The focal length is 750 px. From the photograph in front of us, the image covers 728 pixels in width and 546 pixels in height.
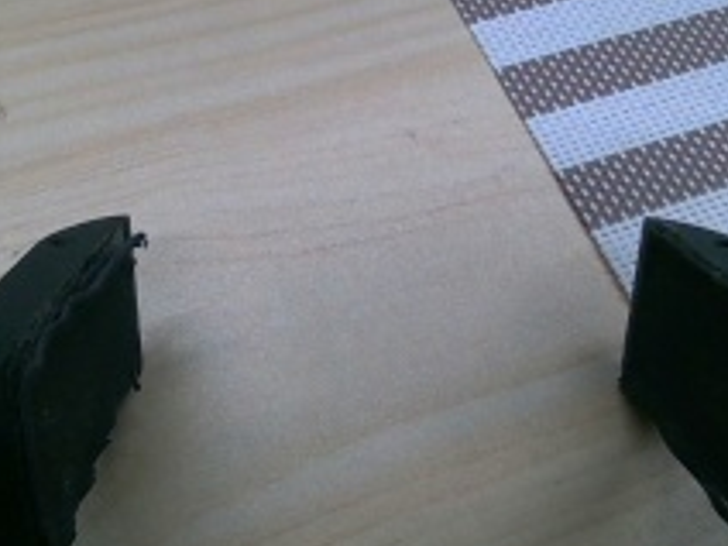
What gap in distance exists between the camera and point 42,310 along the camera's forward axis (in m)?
0.071

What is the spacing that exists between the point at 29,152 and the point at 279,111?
0.137ft

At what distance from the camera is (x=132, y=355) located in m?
0.098

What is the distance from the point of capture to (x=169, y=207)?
11.5 centimetres

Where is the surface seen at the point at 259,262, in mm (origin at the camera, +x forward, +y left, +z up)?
(111, 16, 2)

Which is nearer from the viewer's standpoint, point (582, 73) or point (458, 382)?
point (458, 382)

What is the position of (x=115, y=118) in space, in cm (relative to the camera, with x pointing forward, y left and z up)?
(12.2, 4.2, 2.6)

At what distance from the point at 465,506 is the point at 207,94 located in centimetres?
7.7

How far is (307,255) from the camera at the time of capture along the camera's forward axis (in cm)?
11.2

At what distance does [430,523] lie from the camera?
96 mm

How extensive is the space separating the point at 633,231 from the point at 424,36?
0.165 ft

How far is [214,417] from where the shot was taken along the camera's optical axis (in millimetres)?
101

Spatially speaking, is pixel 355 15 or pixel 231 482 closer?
pixel 231 482

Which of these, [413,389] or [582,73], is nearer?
[413,389]

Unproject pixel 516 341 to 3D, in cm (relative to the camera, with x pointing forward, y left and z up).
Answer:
(10.8, -2.1, -1.0)

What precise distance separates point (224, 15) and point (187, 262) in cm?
5.1

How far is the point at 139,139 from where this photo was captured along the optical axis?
0.395 feet

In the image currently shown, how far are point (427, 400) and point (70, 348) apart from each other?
0.162 ft

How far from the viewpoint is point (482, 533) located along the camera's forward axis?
0.096 metres

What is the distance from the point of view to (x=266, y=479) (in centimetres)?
9.8
